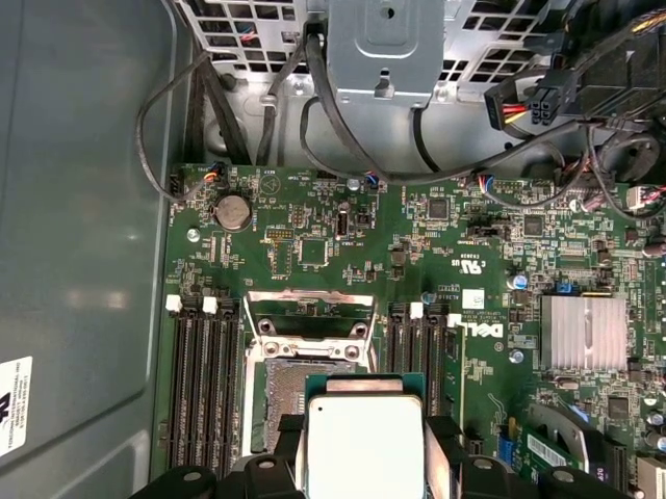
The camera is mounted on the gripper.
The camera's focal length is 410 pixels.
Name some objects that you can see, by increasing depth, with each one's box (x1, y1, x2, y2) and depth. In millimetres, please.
1. black cable: [569, 7, 666, 77]; 166 mm
2. black cable: [305, 35, 391, 183]; 178 mm
3. black cable: [299, 97, 365, 180]; 201 mm
4. black cable: [391, 121, 584, 185]; 230 mm
5. black cable: [503, 124, 535, 140]; 231 mm
6. silver heatsink: [541, 296, 627, 370]; 232 mm
7. black memory slot: [404, 319, 422, 372]; 237 mm
8. black memory slot: [422, 315, 443, 416]; 238 mm
9. black memory slot: [385, 304, 406, 373]; 238 mm
10. black cable: [587, 133, 666, 221]; 239 mm
11. black cable: [134, 52, 208, 203]; 240 mm
12. green expansion card: [152, 167, 666, 489]; 244 mm
13. black cable: [412, 108, 441, 173]; 254 mm
14. black cable: [200, 60, 251, 165]; 260 mm
15. black cable: [256, 38, 305, 166]; 264 mm
16. black cable: [182, 71, 206, 163]; 264 mm

